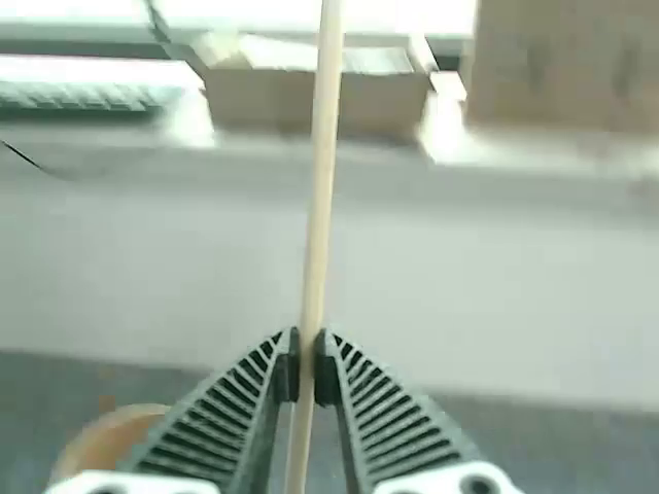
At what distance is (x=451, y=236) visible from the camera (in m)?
0.43

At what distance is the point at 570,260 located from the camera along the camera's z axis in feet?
1.44

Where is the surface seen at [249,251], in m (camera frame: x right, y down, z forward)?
(-0.090, 0.004, 0.462)

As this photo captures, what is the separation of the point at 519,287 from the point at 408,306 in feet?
0.36

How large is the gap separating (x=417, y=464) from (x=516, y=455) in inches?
16.35

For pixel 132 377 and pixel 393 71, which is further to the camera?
pixel 132 377

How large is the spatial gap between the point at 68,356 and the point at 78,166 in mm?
237

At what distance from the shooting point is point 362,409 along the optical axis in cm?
9.5

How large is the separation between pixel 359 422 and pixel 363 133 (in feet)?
1.10

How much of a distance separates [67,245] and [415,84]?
0.38 metres

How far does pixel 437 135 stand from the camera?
40.1cm

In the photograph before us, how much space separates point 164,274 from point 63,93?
0.625 ft

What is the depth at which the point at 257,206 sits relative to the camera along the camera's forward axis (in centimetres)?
43.7

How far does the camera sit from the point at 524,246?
0.43 metres

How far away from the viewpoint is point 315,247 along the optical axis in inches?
4.74

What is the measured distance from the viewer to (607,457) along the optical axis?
1.425 ft

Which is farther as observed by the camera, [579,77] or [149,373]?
[149,373]

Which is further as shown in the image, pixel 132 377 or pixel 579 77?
pixel 132 377

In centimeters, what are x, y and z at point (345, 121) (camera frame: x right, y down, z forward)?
(0.5, -10.7, 39.7)

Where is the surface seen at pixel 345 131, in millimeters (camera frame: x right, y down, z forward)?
(5, -100, 401)

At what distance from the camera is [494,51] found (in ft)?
1.26
